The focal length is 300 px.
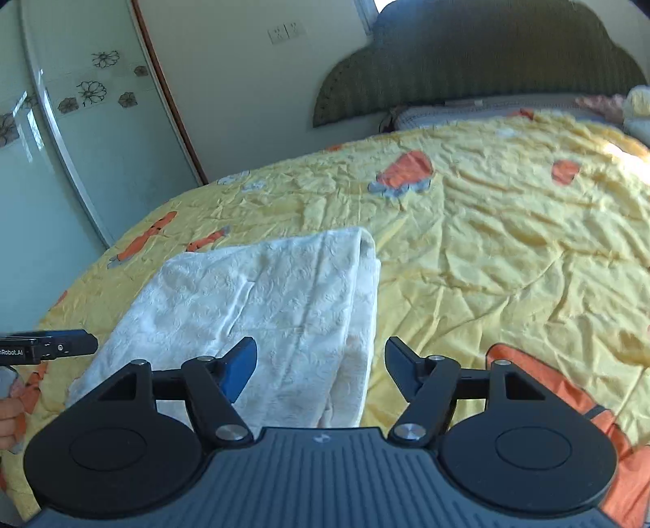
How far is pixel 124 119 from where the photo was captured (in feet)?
3.565

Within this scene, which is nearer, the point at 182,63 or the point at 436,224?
the point at 436,224

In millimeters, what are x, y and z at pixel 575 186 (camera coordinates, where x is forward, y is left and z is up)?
(282, -332, 112)

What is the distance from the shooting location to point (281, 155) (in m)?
1.539

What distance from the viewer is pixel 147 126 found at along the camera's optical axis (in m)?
1.242

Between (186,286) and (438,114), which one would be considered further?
(438,114)

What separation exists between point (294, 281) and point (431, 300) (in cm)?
10.8

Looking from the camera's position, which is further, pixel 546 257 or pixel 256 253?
pixel 256 253

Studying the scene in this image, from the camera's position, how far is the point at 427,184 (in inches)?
15.60

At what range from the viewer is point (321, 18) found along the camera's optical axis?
1.070 metres

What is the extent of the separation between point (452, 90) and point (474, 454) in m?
1.526

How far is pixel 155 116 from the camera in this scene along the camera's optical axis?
4.260 feet

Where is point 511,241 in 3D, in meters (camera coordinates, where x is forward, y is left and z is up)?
(0.246, -0.179, 0.028)

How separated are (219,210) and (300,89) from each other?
1049mm

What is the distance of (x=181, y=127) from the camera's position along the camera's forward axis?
1.472 metres

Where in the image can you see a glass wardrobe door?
(53, 142)

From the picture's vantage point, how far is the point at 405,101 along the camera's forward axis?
122.6 centimetres

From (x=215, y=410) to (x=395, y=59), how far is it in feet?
4.897

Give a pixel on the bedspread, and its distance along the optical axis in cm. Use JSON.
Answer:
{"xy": [507, 251], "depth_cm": 23.9}
